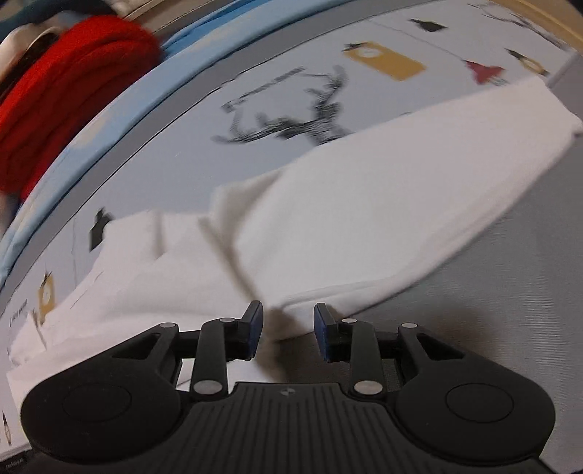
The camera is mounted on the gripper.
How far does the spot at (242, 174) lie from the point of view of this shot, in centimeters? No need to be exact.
26cm
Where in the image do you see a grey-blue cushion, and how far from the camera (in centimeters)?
I don't see any grey-blue cushion in this image.
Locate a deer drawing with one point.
(292, 120)
